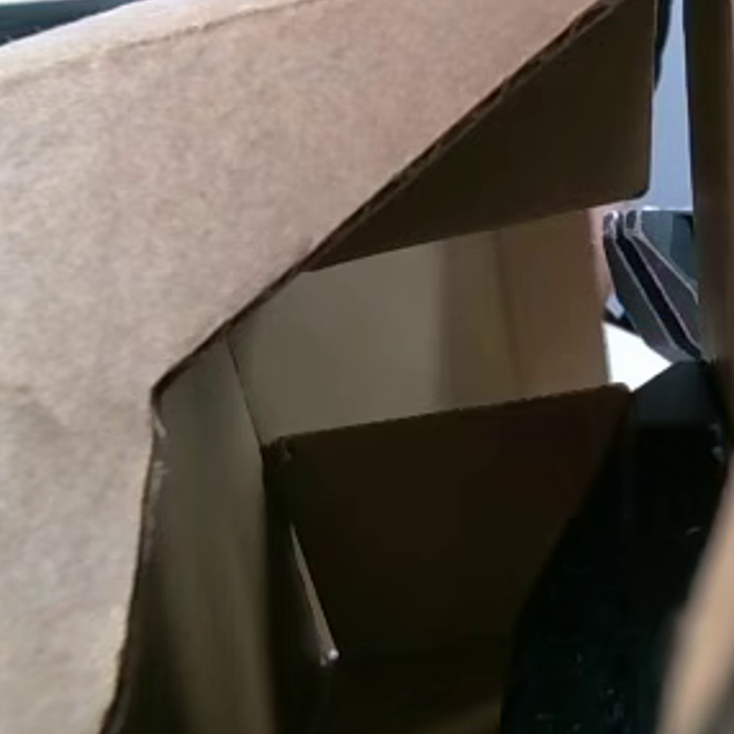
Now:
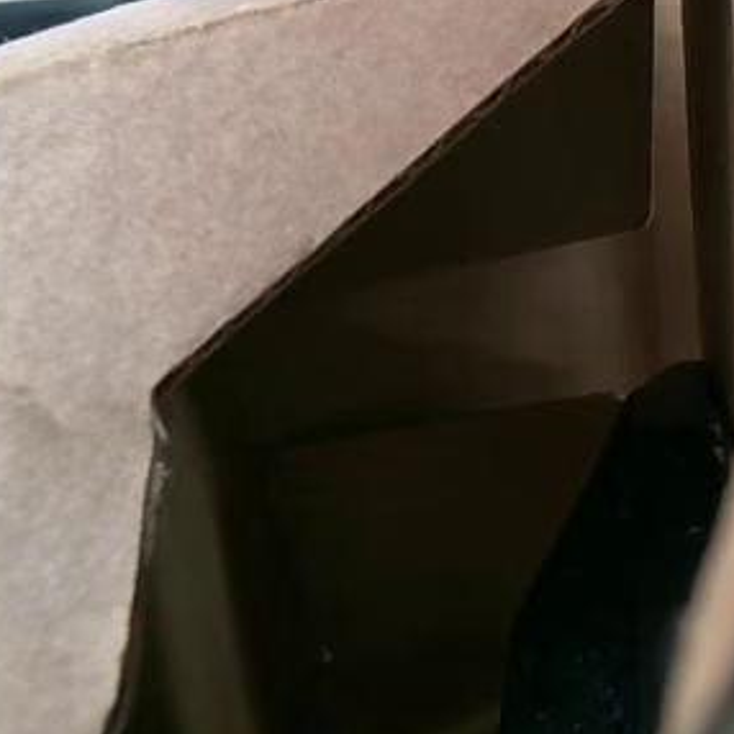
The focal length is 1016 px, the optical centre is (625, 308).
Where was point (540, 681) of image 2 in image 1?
on the gripper
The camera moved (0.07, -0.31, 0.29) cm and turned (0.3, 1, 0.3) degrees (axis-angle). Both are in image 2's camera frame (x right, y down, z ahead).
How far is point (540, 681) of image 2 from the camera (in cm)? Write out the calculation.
In image 1: it moves with the camera, so can't triangulate
Estimated depth: about 6.4 cm
